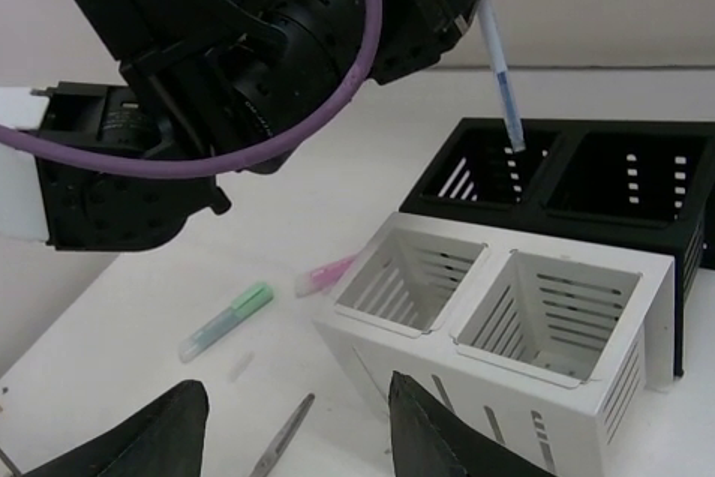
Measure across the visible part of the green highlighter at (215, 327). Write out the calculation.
True size ~ 12.2 cm
Endpoints: (178, 356), (270, 286)
Apparent size = sqrt((270 - 178)**2 + (356 - 286)**2) = 116 px
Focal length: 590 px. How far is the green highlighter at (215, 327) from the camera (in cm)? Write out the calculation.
Depth = focal length * true size / apparent size = 590 * 12.2 / 116 = 62.1 cm
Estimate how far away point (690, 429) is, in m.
0.376
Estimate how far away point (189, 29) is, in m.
0.235
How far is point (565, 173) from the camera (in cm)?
38.4
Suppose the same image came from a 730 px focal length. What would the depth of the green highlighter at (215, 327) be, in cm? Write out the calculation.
Depth = focal length * true size / apparent size = 730 * 12.2 / 116 = 76.8 cm
